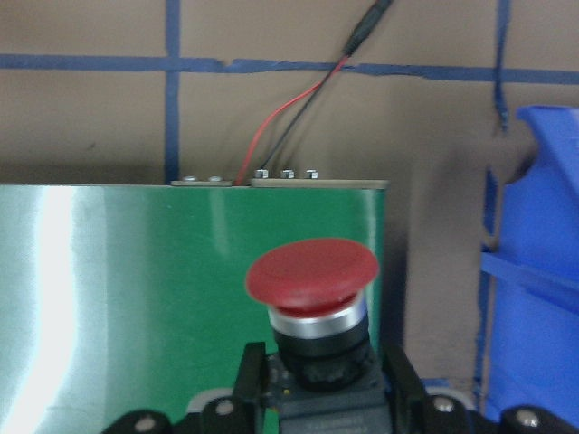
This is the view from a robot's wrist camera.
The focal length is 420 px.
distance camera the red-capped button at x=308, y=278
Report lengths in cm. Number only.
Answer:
13.0
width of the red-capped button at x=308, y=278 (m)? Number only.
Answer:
0.042
